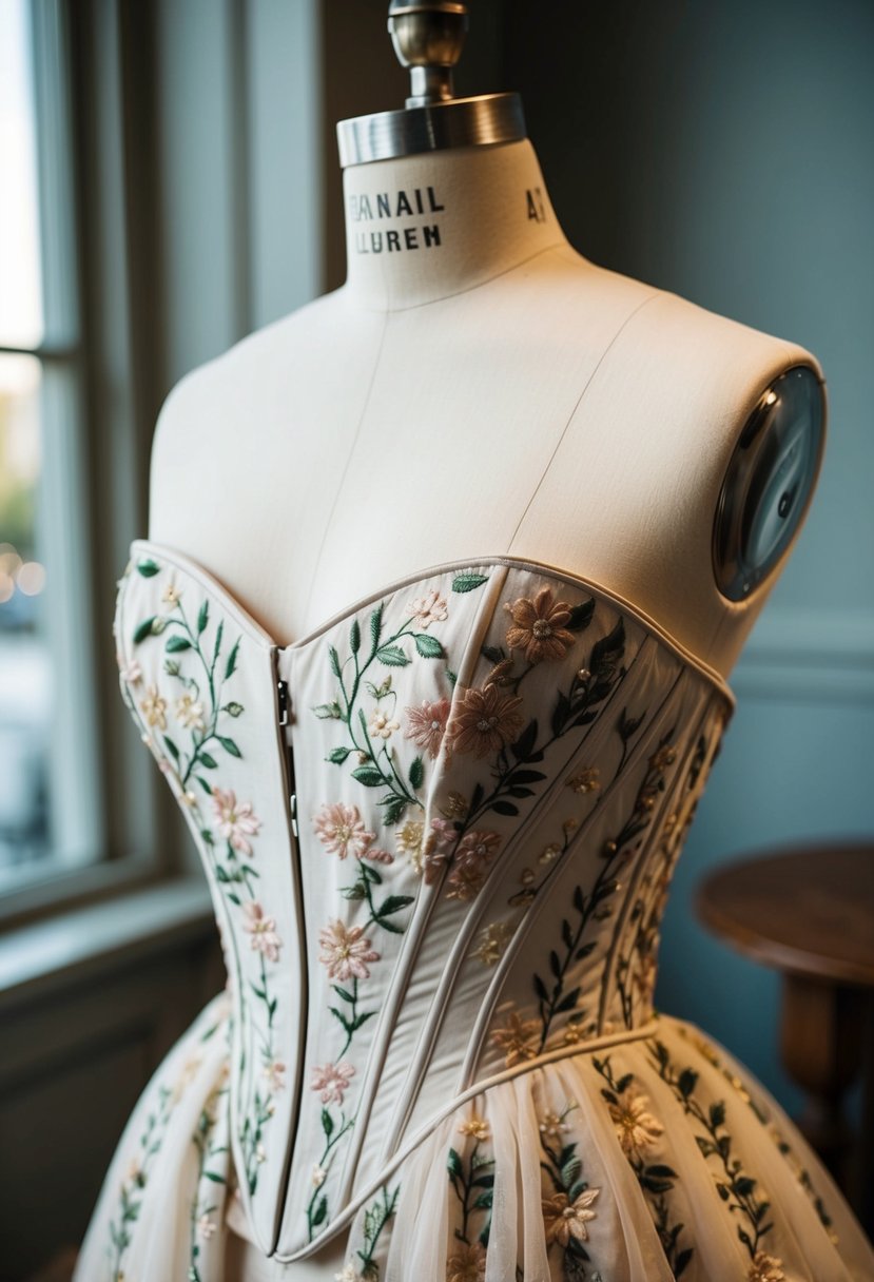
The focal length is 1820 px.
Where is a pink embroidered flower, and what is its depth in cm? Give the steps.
Position in the image: (540, 627)
Endpoints: (528, 598), (547, 658)
Size in the image = sqrt((547 - 528)**2 + (658 - 598)**2) = 63 px
Physical size ~ 3.3 cm
Depth = focal length * physical size / size in the image = 1820 * 3.3 / 63 = 95.3 cm
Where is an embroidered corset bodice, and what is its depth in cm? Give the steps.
Position in the image: (413, 843)
Endpoints: (305, 1254), (489, 562)
Size in the image = sqrt((489 - 305)**2 + (1254 - 562)**2) = 716 px
Physical size ~ 39.8 cm
Depth = focal length * physical size / size in the image = 1820 * 39.8 / 716 = 101.2 cm
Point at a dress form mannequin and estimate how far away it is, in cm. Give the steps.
Position in the image: (464, 423)
Endpoints: (188, 554), (733, 324)
Size in the image = sqrt((733 - 188)**2 + (554 - 324)**2) = 592 px
Physical size ~ 34.2 cm
Depth = focal length * physical size / size in the image = 1820 * 34.2 / 592 = 105.1 cm
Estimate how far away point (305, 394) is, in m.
1.105
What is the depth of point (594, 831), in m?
1.003
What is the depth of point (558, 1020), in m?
1.023
